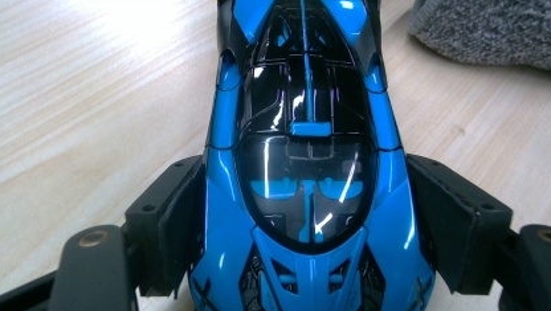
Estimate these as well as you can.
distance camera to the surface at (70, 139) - 12 centimeters
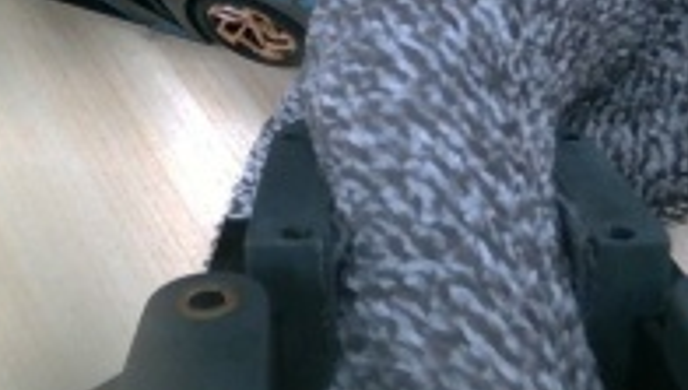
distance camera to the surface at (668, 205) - 10 centimeters
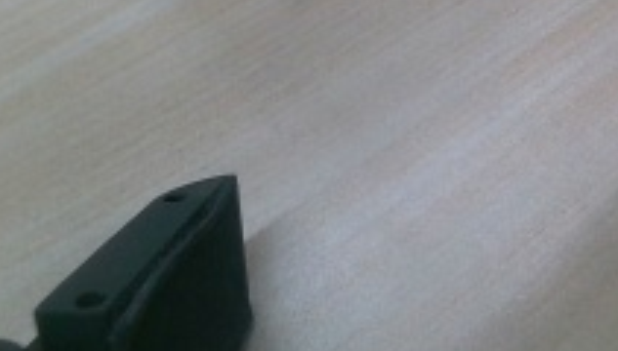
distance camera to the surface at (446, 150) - 12 centimeters
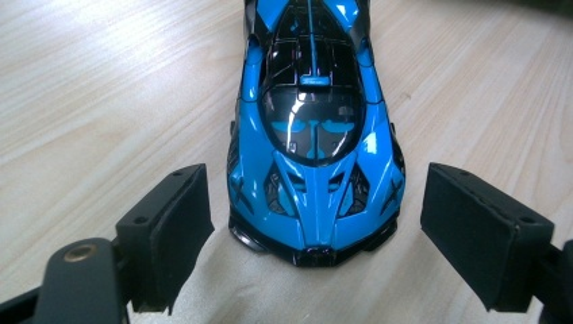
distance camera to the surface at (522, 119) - 16 centimeters
